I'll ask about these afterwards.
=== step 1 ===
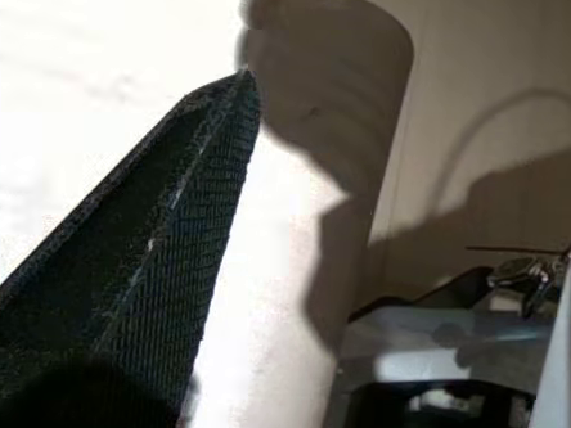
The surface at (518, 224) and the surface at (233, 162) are 1.202 meters apart.
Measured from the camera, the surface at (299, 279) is 0.350 meters away.
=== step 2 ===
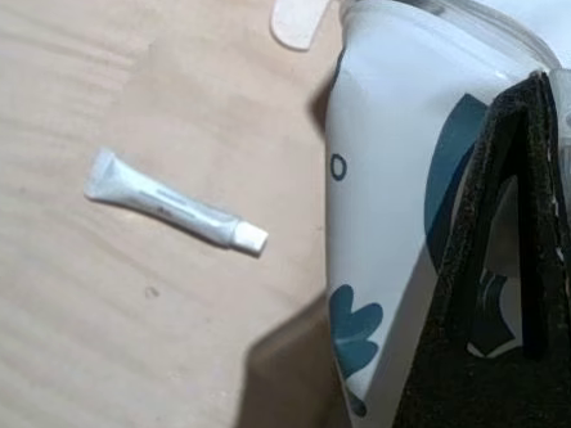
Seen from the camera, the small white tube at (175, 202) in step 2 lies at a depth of 0.349 meters.
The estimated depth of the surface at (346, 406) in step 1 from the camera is 0.841 meters.
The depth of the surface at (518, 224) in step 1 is 1.262 meters.
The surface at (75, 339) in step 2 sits 0.332 meters from the camera.
